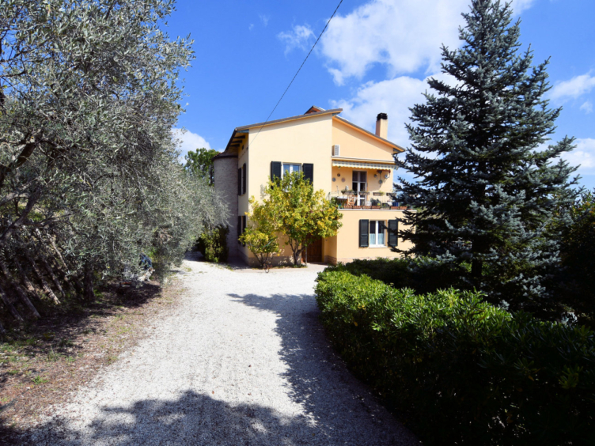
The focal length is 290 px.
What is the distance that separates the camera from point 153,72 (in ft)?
18.0

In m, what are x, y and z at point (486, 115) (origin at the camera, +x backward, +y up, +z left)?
(-6.23, 2.30, -4.01)

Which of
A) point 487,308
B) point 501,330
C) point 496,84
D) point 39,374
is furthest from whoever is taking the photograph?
point 496,84

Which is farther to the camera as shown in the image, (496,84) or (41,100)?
(496,84)

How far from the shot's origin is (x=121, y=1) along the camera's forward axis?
16.7 feet

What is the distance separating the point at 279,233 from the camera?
17.4m

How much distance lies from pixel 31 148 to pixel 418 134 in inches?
294

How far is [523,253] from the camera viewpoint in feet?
19.3

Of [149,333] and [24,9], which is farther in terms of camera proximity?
[149,333]

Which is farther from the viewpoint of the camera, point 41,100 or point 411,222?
point 411,222

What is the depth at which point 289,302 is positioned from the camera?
32.8 feet

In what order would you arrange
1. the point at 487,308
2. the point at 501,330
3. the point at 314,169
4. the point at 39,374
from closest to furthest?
the point at 501,330
the point at 487,308
the point at 39,374
the point at 314,169

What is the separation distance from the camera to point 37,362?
510 cm

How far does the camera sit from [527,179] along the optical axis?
241 inches

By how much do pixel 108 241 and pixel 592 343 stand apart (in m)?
6.55

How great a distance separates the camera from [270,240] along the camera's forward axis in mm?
16042

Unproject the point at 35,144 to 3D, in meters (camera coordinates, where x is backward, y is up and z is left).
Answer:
(-4.37, 1.18, 3.94)

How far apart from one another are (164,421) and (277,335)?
3436 millimetres

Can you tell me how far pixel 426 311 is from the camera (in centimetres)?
380

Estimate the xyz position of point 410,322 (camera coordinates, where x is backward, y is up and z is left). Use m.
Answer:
(-3.66, -1.24, -1.41)

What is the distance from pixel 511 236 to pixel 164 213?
7.64 metres

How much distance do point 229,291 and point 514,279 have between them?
914 cm

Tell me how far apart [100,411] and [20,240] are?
5.00 metres
